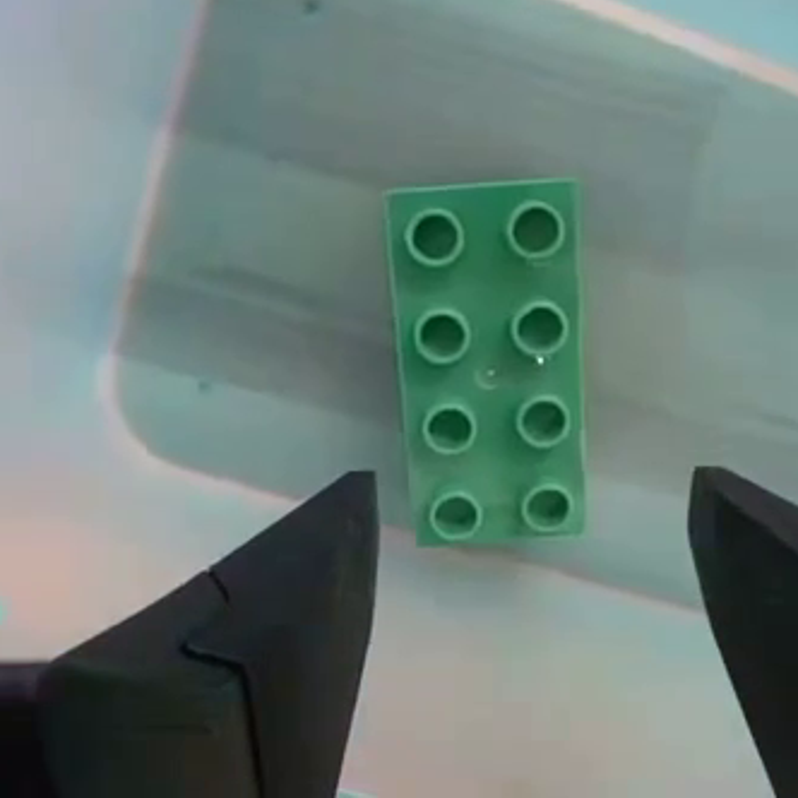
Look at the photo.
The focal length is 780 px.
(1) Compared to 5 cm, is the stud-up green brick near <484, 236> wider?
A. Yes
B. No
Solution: B
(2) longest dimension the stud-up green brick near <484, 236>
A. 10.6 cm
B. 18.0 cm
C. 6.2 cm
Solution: C
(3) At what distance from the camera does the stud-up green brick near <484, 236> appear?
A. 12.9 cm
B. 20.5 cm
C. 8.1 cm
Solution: A
